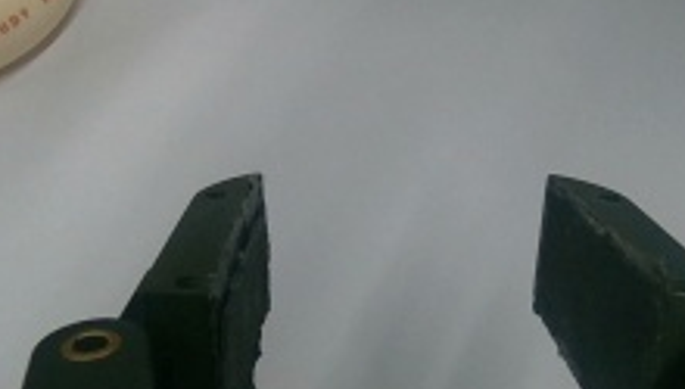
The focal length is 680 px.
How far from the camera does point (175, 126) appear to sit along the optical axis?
21.9 cm

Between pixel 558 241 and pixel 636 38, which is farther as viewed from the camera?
pixel 636 38

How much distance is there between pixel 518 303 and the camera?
0.606ft

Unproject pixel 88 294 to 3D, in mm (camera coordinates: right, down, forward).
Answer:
(-71, 28, 189)

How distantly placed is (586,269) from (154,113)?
16.8 centimetres

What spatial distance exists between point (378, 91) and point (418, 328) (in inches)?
3.24

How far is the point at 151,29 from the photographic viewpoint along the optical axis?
24.2 cm

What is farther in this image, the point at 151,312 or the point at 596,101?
the point at 596,101

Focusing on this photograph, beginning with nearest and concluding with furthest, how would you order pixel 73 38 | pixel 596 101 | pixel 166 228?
pixel 166 228 → pixel 596 101 → pixel 73 38

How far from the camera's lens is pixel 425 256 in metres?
0.193

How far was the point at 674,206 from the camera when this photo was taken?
0.199m

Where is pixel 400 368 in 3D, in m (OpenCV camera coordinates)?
(0.015, 0.045, 0.176)

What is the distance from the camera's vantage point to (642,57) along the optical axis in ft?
0.751

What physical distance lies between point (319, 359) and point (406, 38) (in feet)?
0.385

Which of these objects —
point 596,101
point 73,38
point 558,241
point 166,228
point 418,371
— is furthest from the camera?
point 73,38

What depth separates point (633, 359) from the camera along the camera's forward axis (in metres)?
0.077

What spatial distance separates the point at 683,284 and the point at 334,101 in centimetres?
16.0

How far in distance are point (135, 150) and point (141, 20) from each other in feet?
0.191

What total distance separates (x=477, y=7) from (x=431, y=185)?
0.078 meters

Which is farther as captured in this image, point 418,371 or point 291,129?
point 291,129

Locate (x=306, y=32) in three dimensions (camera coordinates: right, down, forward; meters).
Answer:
(-0.013, -0.057, 0.239)

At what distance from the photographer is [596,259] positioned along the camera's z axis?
8.6 cm

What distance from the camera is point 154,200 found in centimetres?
20.5
